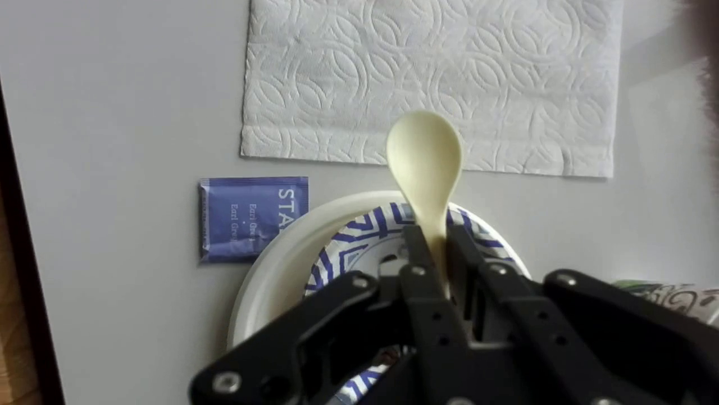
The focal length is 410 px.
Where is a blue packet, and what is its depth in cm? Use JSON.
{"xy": [253, 206], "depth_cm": 29.5}
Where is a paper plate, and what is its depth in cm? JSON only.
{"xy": [368, 239], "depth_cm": 28.4}
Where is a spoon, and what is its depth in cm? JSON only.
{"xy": [423, 141], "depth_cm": 18.9}
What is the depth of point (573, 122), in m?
0.313
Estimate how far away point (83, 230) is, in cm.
29.3
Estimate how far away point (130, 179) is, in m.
0.294
